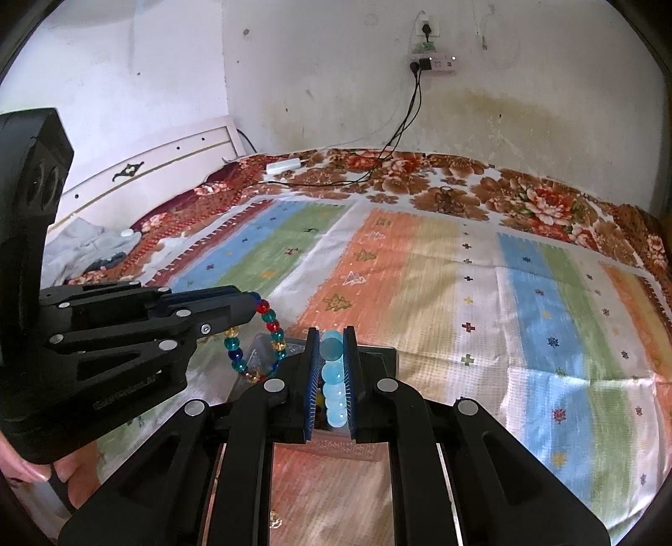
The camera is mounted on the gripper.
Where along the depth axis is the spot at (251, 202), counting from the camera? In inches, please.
Somewhere near 29.8 inches.
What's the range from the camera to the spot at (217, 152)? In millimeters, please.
The depth is 1033 millimeters.
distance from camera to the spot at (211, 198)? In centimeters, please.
Maybe 80.4 centimeters.
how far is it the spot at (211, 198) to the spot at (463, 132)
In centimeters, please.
Around 93.1 centimeters.
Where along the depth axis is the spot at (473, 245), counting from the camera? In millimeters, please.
Somewhere near 486 millimeters.
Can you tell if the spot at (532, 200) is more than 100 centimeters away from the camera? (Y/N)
N
